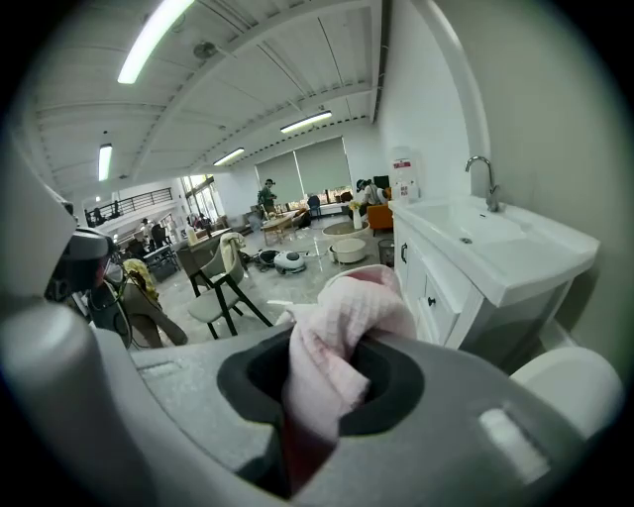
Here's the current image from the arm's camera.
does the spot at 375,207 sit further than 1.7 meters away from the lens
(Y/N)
Y
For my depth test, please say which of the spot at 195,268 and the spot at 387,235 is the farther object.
the spot at 387,235
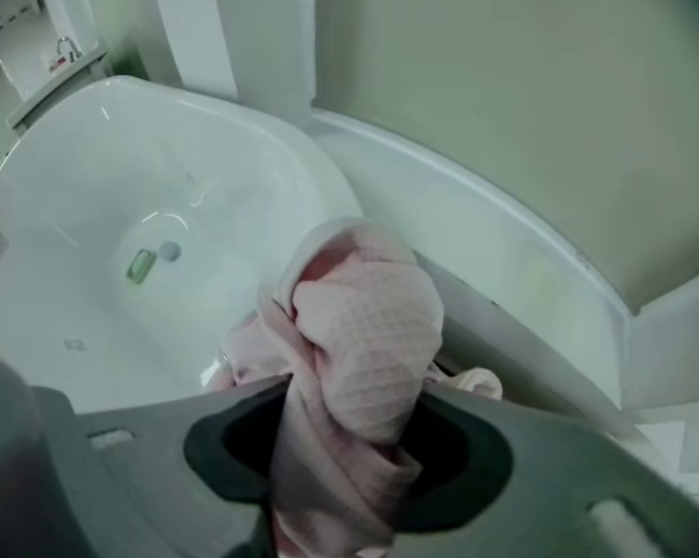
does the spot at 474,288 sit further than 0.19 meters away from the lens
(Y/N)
Y
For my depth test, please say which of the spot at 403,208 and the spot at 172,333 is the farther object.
the spot at 172,333
